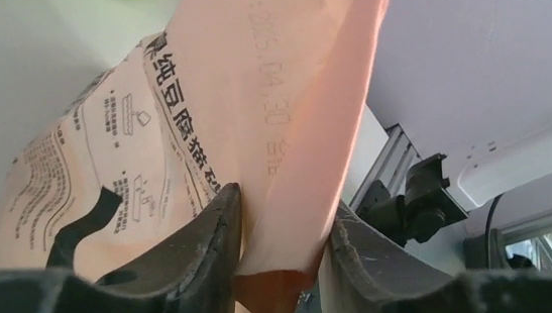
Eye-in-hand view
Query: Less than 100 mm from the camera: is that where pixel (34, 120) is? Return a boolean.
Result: False
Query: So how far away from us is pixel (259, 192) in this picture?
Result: 144 mm
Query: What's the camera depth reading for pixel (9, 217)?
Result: 281 mm
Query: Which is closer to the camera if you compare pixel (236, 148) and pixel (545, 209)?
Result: Pixel (236, 148)
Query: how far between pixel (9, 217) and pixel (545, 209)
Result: 861 mm
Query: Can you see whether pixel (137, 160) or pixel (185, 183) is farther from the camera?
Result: Pixel (137, 160)
